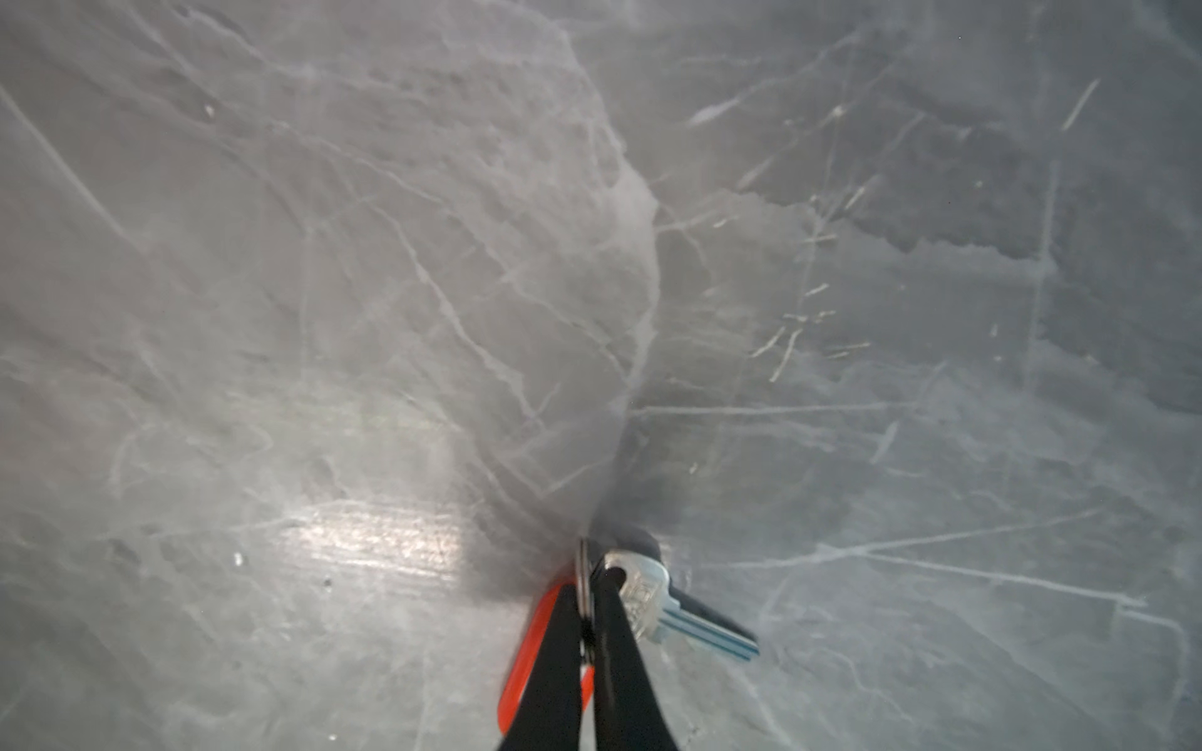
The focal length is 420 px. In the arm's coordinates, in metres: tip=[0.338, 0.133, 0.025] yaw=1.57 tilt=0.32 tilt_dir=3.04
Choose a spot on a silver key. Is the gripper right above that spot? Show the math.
Silver key: pixel (653, 608)
Spot straight below the gripper: (580, 567)
Error right in the image ≈ 0.019 m
Error up in the image ≈ -0.011 m
Image right, in the arm's axes = (cos(yaw), sin(yaw)) = (cos(1.57), sin(1.57)) = (0.001, 1.000)
Image up, in the arm's axes = (-sin(yaw), cos(yaw)) = (-1.000, 0.001)
Move = error right · image right + error up · image up = 0.019 · (0.001, 1.000) + (-0.011) · (-1.000, 0.001) = (0.011, 0.019) m
Target = tip + move = (0.338, 0.133) + (0.011, 0.019) = (0.349, 0.152) m
Length of the move = √(0.011² + 0.019²) = 0.022 m
Lined up (within 0.02 m)? 0.022 ≥ 0.02, so no
